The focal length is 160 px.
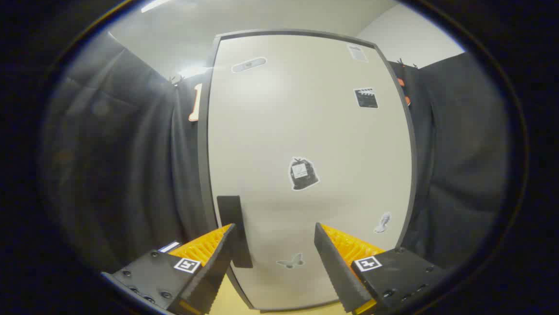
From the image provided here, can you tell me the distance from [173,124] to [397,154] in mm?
1116

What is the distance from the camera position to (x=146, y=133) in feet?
1.998

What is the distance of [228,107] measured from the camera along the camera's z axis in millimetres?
207

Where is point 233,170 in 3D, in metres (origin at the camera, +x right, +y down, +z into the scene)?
(-0.061, 0.019, 0.203)

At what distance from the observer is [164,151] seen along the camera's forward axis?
75.2 cm

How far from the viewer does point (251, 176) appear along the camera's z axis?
20.3 cm

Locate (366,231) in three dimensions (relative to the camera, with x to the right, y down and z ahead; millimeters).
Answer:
(146, 139, 208)

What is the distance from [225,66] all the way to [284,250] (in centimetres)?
34.8

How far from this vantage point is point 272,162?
0.205m

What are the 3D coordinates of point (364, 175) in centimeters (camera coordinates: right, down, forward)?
(12.5, 2.9, 20.9)

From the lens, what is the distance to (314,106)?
0.687 ft

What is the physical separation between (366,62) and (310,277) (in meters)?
0.472

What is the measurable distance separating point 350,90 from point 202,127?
0.235m

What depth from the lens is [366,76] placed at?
0.706 feet

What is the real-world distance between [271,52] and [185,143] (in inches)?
33.52

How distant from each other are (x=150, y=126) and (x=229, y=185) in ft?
2.680

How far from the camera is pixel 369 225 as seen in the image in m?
0.208

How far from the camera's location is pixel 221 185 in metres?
0.202
